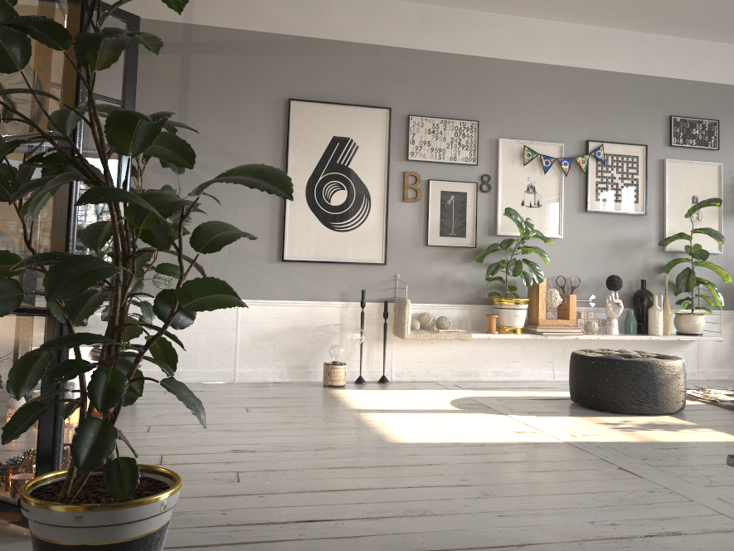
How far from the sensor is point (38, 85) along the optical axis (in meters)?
2.36

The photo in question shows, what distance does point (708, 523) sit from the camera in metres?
2.55

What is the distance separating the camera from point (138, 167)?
4.77 metres

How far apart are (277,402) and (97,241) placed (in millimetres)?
2824

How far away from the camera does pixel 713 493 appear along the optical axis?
9.56 ft

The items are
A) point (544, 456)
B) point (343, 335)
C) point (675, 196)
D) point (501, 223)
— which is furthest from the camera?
point (675, 196)

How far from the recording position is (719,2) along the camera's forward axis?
5505 mm

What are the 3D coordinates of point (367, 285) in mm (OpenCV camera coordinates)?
(7, 77, 5679)

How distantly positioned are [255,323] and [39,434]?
126 inches

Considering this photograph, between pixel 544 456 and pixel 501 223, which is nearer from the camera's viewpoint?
pixel 544 456

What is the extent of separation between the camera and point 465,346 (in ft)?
19.3

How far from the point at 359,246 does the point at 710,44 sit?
3728mm

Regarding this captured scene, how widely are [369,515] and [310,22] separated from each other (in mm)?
4107

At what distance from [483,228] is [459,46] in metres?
1.49

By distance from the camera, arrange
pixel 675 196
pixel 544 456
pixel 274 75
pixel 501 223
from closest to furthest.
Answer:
pixel 544 456, pixel 274 75, pixel 501 223, pixel 675 196

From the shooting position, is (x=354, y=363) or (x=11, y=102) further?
(x=354, y=363)

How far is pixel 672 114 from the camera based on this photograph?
631 cm

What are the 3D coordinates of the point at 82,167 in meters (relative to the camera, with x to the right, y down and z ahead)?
(-0.69, -0.26, 1.78)

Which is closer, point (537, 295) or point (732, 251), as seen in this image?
point (537, 295)

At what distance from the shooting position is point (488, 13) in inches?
232

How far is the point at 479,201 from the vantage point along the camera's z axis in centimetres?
589

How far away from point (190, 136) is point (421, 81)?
1862 mm

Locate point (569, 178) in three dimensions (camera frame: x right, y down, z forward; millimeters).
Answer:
(1696, -809, 6079)
